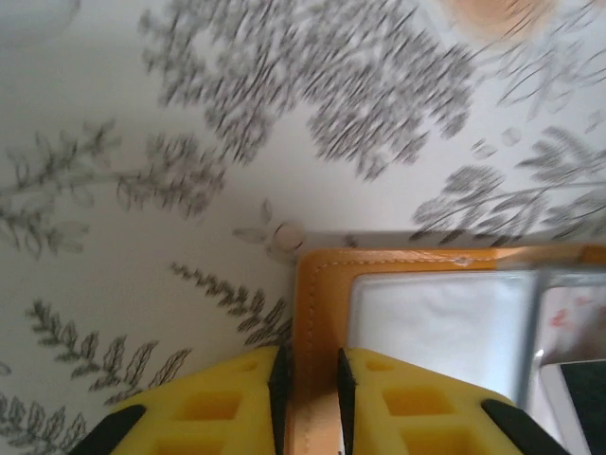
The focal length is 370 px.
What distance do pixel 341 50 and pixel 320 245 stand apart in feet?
0.154

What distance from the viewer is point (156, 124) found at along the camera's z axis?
0.254 ft

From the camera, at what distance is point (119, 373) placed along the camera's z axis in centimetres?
8.5

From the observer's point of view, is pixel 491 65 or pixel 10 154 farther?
pixel 491 65

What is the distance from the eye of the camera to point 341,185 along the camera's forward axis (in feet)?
0.306

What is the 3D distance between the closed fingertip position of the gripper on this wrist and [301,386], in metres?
0.009

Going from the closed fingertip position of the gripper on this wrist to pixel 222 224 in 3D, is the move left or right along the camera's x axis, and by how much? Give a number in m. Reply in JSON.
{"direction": "left", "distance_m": 0.021}

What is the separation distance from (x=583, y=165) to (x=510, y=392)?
7.7cm

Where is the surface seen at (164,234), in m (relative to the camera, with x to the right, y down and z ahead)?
(-0.032, 0.001, 0.082)

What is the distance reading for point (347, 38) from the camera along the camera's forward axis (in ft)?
0.285

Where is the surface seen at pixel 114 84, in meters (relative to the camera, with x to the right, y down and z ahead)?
(-0.039, -0.029, 0.074)

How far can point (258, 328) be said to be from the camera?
93 mm

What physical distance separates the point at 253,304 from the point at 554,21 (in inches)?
4.53

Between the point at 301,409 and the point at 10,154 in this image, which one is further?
the point at 301,409

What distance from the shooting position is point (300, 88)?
85 mm

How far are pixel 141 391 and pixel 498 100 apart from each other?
0.121m

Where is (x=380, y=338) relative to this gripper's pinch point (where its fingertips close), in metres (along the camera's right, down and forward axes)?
(0.018, -0.004, 0.007)

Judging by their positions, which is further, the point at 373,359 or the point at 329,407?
the point at 329,407

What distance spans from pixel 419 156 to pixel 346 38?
0.035m

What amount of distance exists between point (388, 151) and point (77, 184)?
0.072 meters

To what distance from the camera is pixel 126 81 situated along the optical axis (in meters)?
0.074

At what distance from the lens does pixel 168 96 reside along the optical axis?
7.7cm

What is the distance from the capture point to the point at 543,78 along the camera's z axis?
0.107m

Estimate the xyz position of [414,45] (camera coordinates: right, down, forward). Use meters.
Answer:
(0.027, -0.046, 0.092)

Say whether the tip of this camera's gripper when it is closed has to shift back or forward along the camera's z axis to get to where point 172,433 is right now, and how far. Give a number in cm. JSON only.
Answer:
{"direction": "back", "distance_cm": 3.8}
